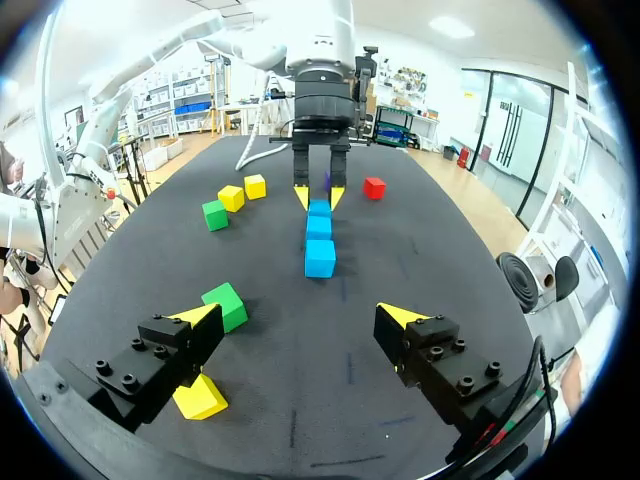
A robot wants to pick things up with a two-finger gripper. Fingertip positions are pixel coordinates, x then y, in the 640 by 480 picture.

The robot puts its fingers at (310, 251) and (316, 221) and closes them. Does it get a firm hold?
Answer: No

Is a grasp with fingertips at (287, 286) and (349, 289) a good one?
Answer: No

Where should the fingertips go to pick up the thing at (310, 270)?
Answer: [[297, 262], [341, 264]]

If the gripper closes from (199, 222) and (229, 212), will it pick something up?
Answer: Yes

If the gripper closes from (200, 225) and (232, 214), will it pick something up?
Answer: Yes

